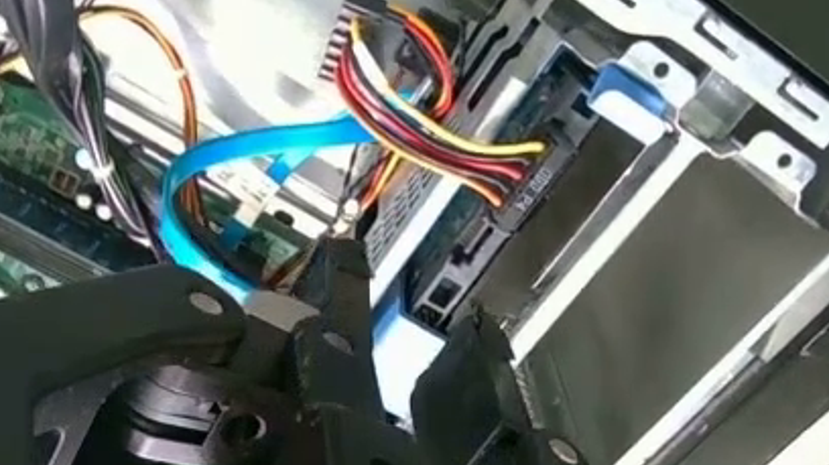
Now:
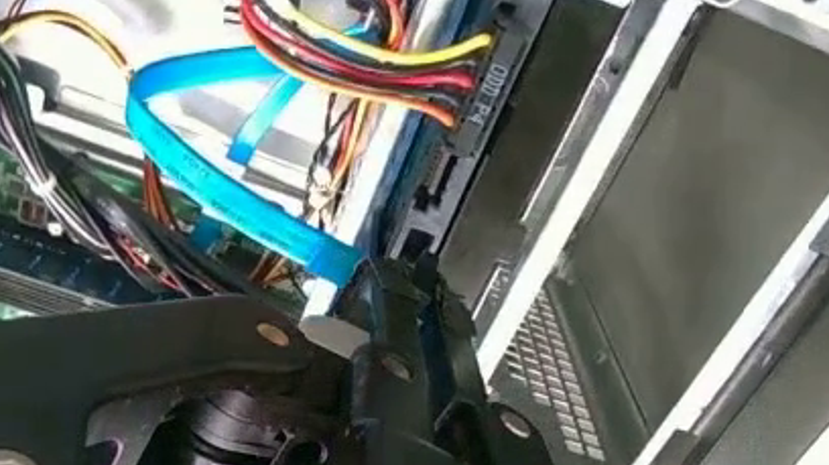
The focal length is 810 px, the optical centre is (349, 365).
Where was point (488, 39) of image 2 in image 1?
[542, 147]
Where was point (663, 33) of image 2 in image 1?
[670, 167]
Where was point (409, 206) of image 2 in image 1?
[445, 259]
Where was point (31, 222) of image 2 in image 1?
[61, 190]
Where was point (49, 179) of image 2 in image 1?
[109, 165]
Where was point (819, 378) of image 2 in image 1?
[739, 450]
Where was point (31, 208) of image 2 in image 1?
[64, 177]
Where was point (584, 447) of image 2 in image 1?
out of view
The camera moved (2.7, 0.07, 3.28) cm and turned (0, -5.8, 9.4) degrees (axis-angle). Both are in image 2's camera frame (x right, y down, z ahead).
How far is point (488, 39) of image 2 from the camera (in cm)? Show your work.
Match in image 1: (542, 147)
Lens distortion: small
Without the rotation = (542, 147) rotated by (0, 5.8, -9.4) degrees = (591, 105)
Disparity in x = 591 - 488 = 103 px
Pixels from centre = 591 - 349 = 242 px
Depth = (focal length * move right - pixels from centre * move ahead) / disparity = (810 * 2.7 - 242 * 3.28) / 103 = (2187 - 793.76) / 103 = 1393.24 / 103 = 13.5 cm
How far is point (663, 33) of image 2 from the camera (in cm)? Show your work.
Match in image 1: (670, 167)
Lens distortion: small
Without the rotation = (670, 167) rotated by (0, 5.8, -9.4) degrees = (730, 99)
Disparity in x = 730 - 663 = 67 px
Pixels from centre = 730 - 349 = 381 px
Depth = (focal length * move right - pixels from centre * move ahead) / disparity = (810 * 2.7 - 381 * 3.28) / 67 = (2187 - 1249.68) / 67 = 937.32 / 67 = 14.0 cm
